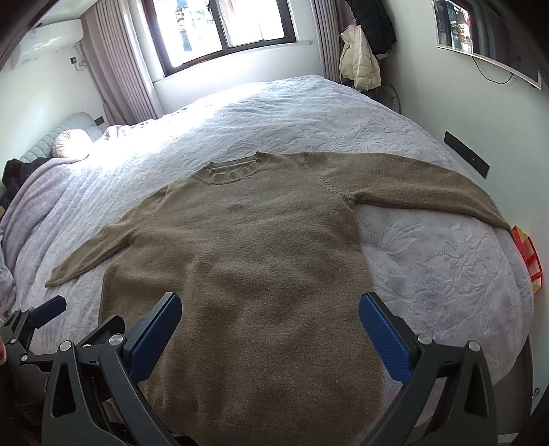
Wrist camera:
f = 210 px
Prompt: Depth check: which is nearer the camera, the point at 200,234 or the point at 380,347?
Response: The point at 380,347.

Prompt: Depth estimate for the point at 305,366, please.
Response: Approximately 170 mm.

Prompt: How far apart, point to point, are the point at 363,159 and the point at 380,347?
Response: Approximately 349 mm.

Prompt: In this picture, how far from the camera is the point at 355,144?
Response: Approximately 406 mm.

Prompt: How long would a straight line from the point at 305,366 to the point at 355,144 be?
Response: Approximately 428 mm.

Prompt: How far from the camera would you say the point at 363,159 is?
Response: Approximately 344 mm.

